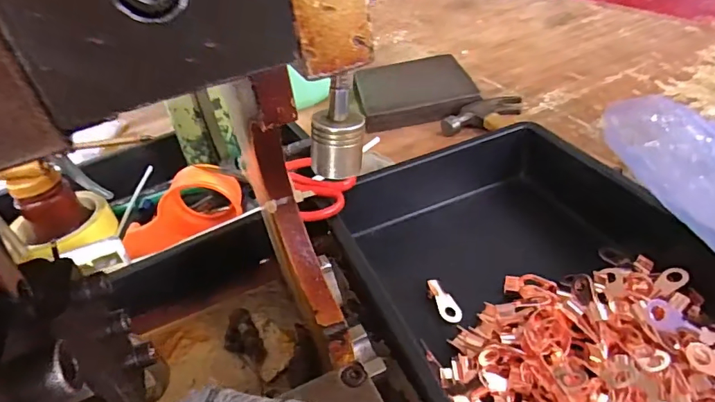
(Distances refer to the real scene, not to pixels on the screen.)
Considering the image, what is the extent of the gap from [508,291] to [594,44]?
23.38 inches

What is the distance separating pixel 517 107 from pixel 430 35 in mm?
374

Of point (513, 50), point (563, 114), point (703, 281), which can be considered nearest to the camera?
point (703, 281)

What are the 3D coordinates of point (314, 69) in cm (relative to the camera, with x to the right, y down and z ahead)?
(-0.9, -2.7, 9.6)

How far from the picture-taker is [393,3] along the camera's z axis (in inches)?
45.52

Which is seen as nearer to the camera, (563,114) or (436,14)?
(563,114)

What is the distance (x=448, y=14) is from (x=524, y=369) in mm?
885

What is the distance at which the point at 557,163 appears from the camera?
1.594 feet

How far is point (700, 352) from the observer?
11.86 inches

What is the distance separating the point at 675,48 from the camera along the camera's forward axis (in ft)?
2.437

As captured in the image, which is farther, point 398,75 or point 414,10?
point 414,10

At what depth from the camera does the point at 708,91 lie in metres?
0.620

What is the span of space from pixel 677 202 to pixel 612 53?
1.661 ft

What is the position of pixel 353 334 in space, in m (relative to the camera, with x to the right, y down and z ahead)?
(-0.003, 0.090, 0.320)

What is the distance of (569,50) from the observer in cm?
78.9

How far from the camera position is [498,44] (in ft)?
2.819

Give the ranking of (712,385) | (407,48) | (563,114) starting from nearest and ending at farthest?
(712,385)
(563,114)
(407,48)

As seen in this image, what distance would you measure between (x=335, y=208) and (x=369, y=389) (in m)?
0.181

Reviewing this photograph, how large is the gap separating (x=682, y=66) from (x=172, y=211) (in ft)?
2.380

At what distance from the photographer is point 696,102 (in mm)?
608

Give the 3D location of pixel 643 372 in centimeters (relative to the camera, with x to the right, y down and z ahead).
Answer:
(18.1, 10.9, 29.9)

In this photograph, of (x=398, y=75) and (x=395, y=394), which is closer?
(x=395, y=394)

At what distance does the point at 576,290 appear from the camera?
367 millimetres
